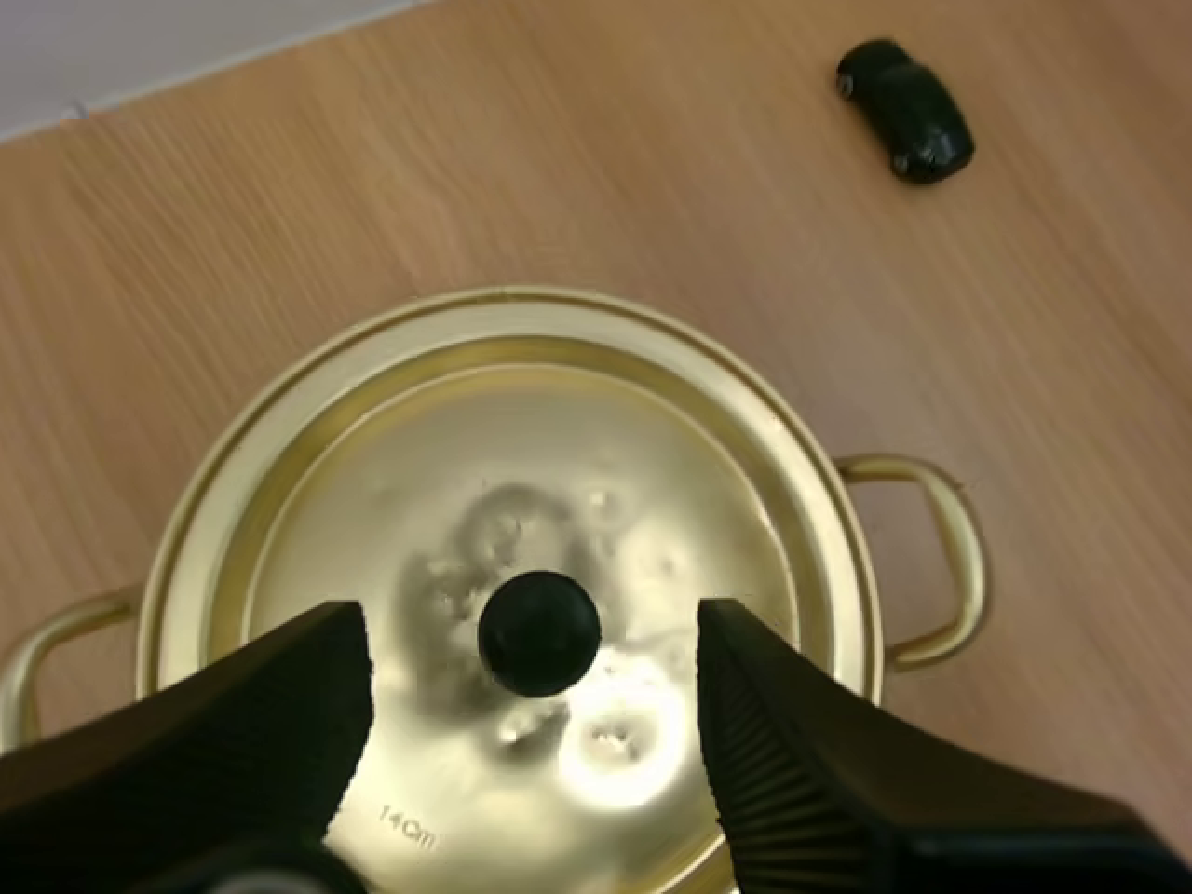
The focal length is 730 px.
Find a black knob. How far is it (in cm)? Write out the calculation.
Position in the image: (541, 623)
Endpoints: (540, 572), (540, 695)
Apparent size = 695 - 572 = 123 px
Actual size: about 2.6 cm
Distance = focal length * actual size / apparent size = 730 * 2.6 / 123 = 15.4 cm
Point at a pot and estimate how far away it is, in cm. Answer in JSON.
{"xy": [477, 438], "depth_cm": 17.9}
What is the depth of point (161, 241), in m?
0.249
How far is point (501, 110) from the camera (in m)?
0.279
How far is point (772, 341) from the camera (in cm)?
27.3
